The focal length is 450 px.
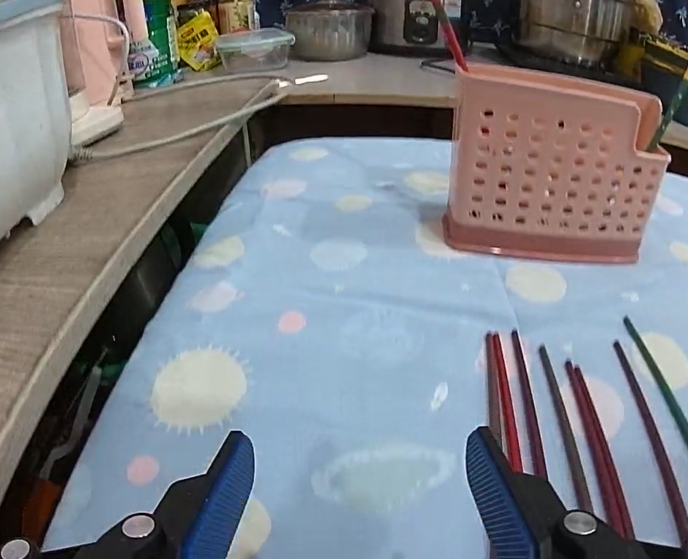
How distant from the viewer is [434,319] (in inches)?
11.94

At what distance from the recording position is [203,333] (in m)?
0.300

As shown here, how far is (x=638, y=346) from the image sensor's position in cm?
27.0

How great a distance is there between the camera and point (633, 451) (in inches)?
8.22

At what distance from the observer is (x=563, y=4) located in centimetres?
68.1

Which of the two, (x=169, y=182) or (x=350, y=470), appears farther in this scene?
(x=169, y=182)

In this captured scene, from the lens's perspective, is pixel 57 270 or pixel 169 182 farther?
pixel 169 182

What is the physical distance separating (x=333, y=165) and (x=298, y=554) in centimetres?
41.7

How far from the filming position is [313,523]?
7.64 inches

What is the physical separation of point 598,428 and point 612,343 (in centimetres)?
8.1

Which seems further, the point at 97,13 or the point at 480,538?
the point at 97,13

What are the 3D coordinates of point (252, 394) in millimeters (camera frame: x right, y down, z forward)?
(-55, 68, 258)

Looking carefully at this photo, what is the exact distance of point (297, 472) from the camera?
0.713ft

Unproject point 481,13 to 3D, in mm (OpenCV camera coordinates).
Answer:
(368, -745, 1052)

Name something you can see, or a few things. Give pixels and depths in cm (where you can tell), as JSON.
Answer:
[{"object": "wooden counter", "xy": [12, 312], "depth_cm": 22.7}, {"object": "pink appliance", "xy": [100, 26]}, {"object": "rice cooker", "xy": [415, 8], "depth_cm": 79.8}, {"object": "pink perforated utensil basket", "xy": [555, 180], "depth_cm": 31.4}, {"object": "blue dotted tablecloth", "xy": [342, 312], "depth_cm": 31.1}]

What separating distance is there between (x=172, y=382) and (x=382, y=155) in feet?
1.226

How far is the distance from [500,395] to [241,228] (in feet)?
0.870

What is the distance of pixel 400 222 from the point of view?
40.3 cm
